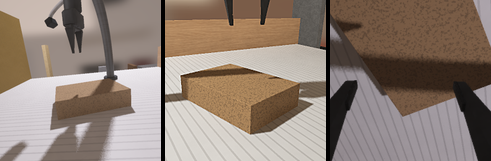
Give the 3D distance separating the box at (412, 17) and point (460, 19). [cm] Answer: Looks like 6.5 cm.
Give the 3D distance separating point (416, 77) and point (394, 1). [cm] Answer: Looks like 12.5 cm.
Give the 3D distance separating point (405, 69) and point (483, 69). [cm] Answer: Looks like 11.9 cm.
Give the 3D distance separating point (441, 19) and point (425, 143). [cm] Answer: Looks like 34.2 cm.
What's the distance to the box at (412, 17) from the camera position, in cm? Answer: The box at (412, 17) sits about 23.4 cm away.
